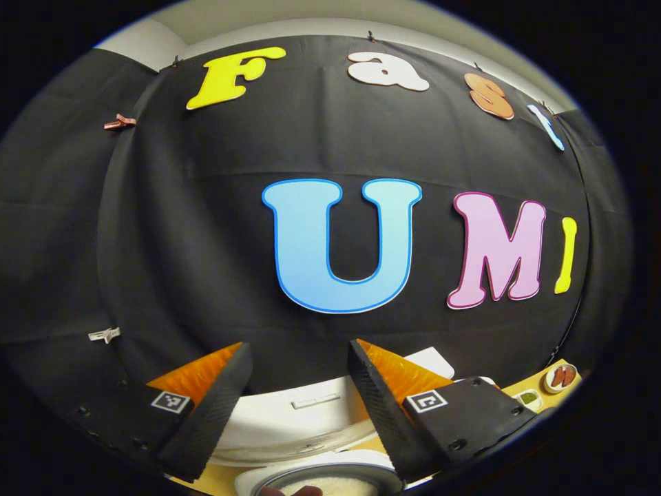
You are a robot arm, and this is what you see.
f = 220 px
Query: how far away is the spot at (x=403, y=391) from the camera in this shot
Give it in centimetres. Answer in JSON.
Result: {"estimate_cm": 8.2}
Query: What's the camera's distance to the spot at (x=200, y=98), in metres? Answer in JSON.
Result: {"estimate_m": 0.380}
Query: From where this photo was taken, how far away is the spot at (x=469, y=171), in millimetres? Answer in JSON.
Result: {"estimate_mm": 414}
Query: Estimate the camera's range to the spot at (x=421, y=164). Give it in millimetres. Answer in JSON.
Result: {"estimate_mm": 411}
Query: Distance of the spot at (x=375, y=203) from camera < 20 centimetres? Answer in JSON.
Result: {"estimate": false}
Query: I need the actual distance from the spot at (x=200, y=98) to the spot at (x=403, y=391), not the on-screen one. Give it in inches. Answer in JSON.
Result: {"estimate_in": 28.3}
